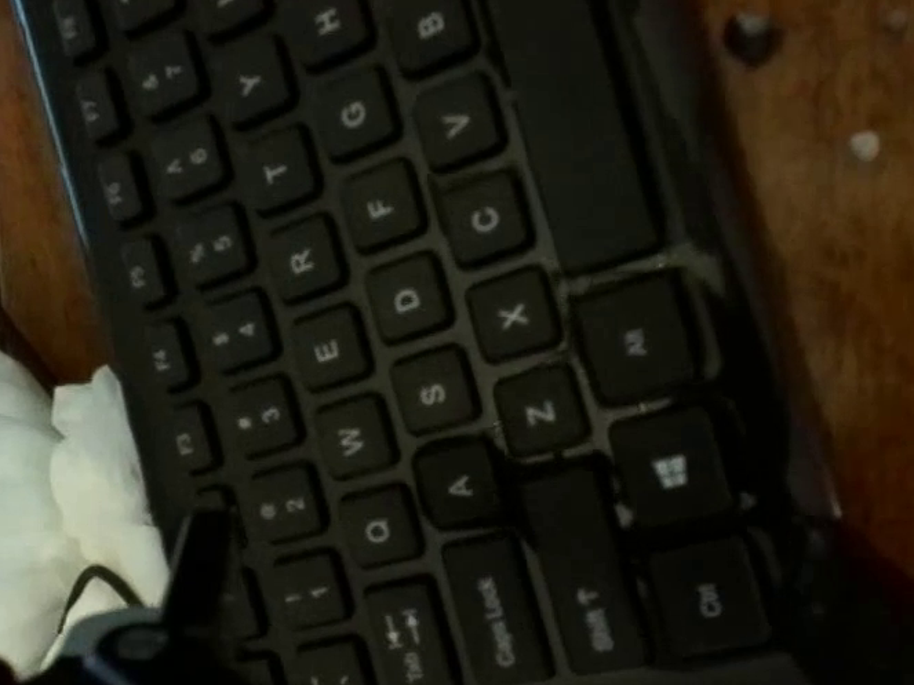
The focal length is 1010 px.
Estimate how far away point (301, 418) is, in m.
0.210
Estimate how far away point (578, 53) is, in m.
0.177
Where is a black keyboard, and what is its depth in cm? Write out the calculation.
Location: (389, 137)
Edge pixels: (127, 394), (748, 222)
Span in the image = sqrt((748 - 127)^2 + (394 - 222)^2) = 644 px
Actual span ≈ 13.0 cm
Distance from the camera = focal length * actual span / span in the image = 1010 * 13.0 / 644 = 20.4 cm
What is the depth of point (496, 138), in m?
0.184
